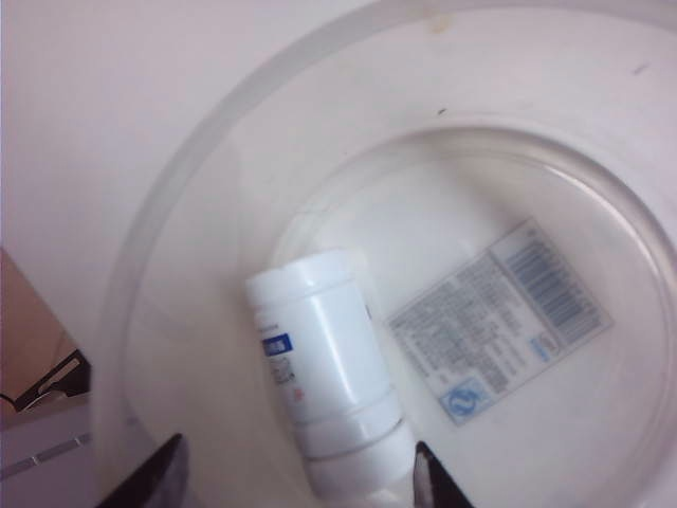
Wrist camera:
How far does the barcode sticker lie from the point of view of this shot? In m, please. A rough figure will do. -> 0.15m
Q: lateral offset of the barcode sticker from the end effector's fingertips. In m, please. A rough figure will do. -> Right by 0.06m
